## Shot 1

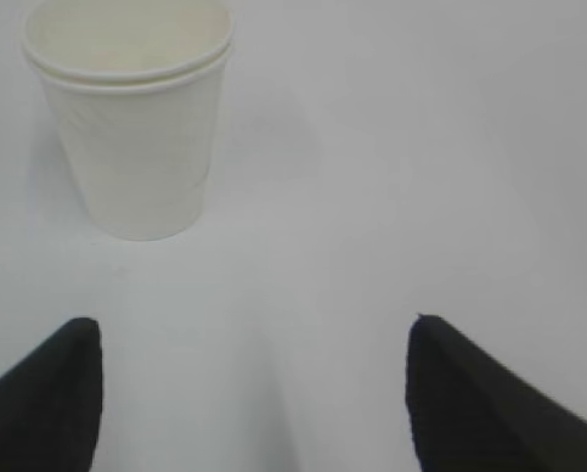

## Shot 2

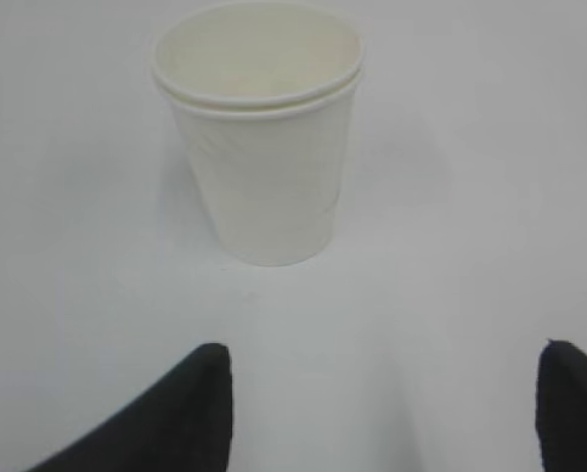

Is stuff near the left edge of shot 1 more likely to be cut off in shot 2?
no
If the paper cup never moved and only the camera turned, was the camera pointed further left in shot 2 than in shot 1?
yes
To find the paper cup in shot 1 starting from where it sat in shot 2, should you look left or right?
left
